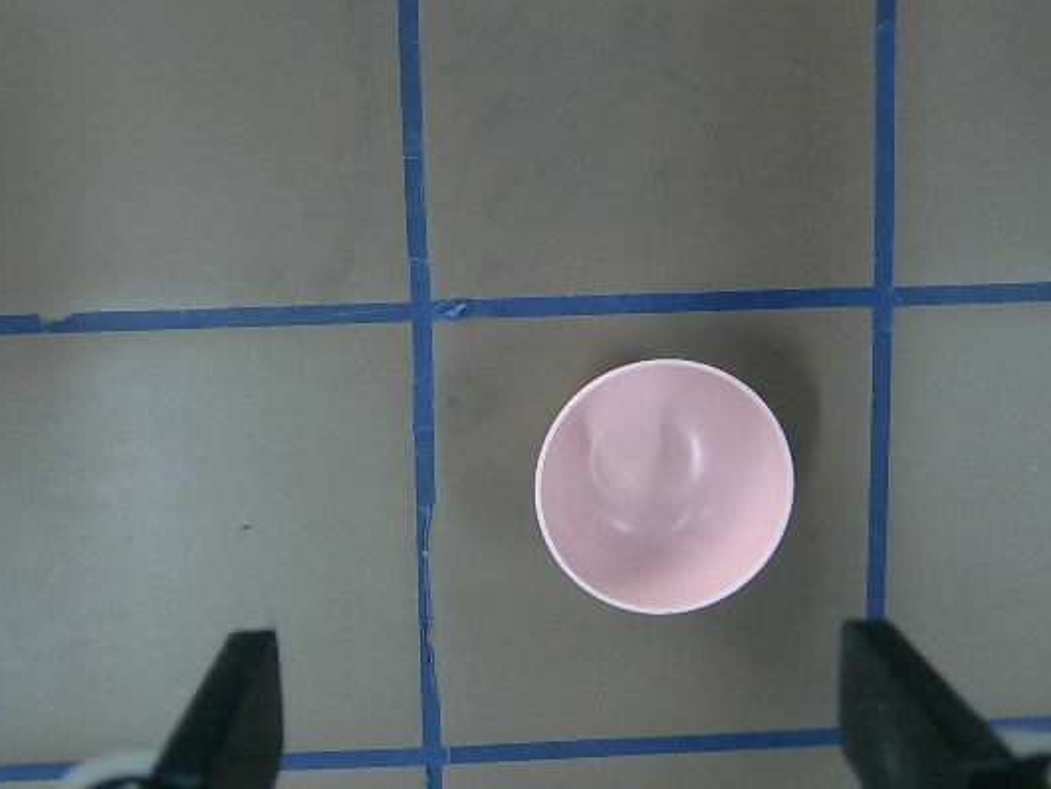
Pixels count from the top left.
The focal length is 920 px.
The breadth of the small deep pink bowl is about 0.118 meters.
